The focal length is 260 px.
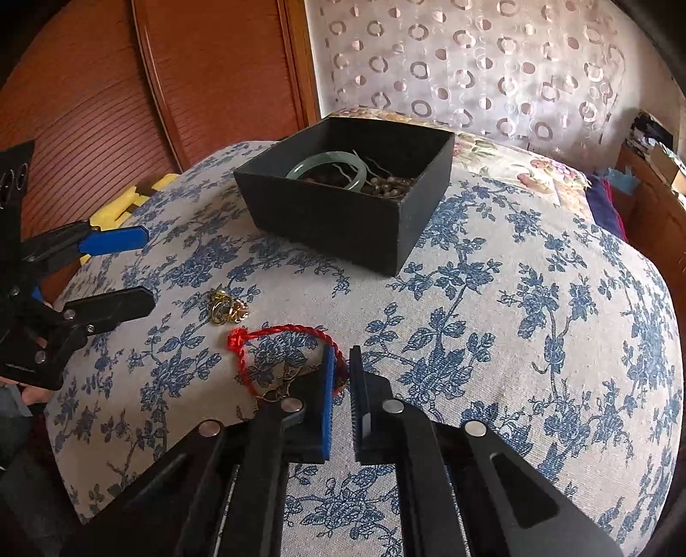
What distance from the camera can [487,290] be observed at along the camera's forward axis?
0.485 ft

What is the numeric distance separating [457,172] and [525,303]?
16.6cm

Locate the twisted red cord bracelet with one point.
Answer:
(275, 339)

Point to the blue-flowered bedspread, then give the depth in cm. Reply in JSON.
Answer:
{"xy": [515, 334], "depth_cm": 12.7}

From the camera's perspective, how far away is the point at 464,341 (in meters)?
0.131

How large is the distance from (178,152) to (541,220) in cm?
100.3

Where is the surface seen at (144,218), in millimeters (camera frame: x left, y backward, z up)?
(270, -278, 97)

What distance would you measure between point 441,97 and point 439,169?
1953mm

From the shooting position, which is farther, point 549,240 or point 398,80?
point 398,80

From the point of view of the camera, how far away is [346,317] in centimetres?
15.0

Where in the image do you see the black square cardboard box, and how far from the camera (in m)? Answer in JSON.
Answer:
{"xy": [343, 214], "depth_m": 0.143}

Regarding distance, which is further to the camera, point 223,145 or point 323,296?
point 223,145

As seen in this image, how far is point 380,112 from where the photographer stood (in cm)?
115.7

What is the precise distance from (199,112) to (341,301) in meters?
0.988

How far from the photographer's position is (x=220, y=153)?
14.69 inches

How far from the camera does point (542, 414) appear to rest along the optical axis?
96 mm

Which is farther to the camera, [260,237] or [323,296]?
[260,237]

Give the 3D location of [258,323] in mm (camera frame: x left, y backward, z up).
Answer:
(50, -154, -21)

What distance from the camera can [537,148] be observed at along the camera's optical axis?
1.318 metres

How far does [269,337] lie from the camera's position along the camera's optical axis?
147 mm
